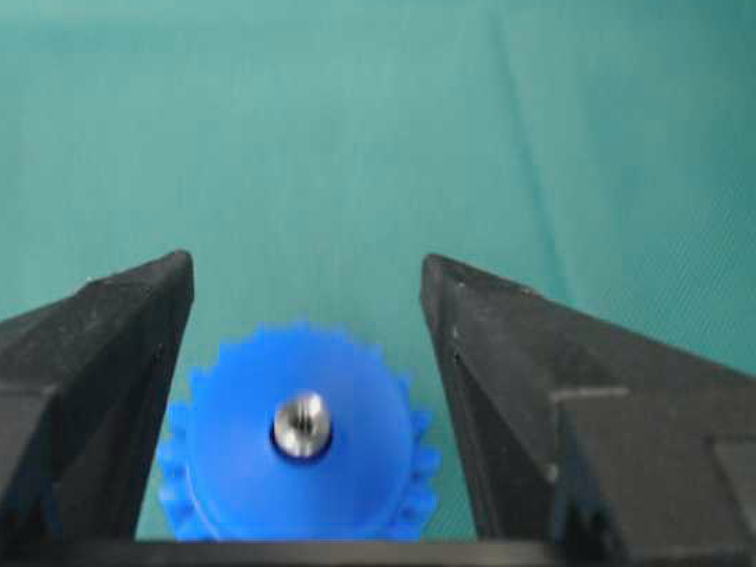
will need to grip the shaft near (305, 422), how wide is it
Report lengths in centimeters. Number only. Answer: 1.2
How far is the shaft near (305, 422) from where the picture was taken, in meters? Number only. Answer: 0.193
